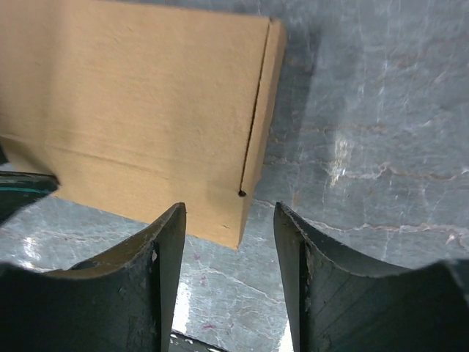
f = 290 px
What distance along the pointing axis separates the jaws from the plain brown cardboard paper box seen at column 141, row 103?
56 millimeters from the fingertips.

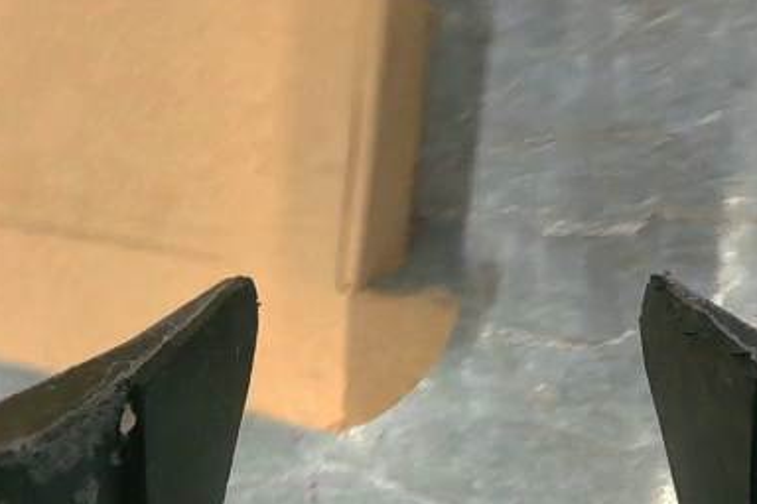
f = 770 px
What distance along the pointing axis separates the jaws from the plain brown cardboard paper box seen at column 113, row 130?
90 millimeters from the fingertips.

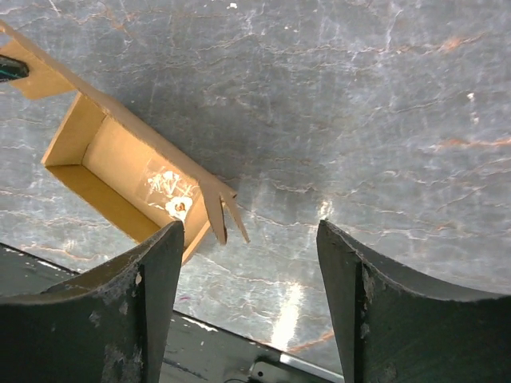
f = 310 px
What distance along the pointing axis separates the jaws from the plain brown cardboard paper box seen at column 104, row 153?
185 millimeters from the fingertips.

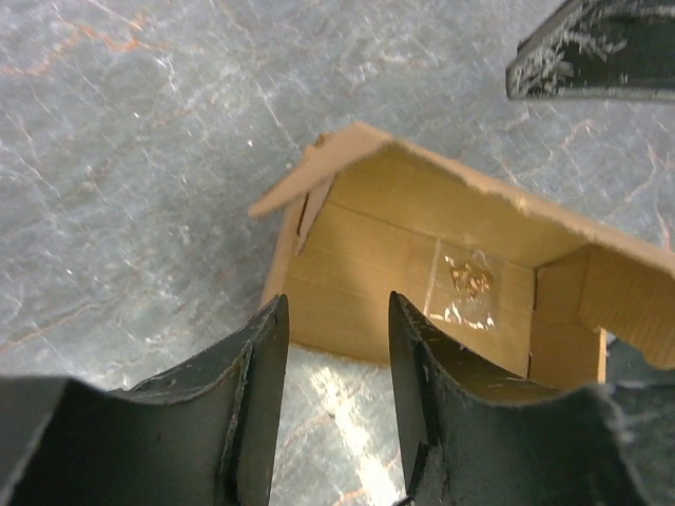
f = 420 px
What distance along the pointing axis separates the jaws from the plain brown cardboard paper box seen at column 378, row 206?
100 millimeters from the fingertips.

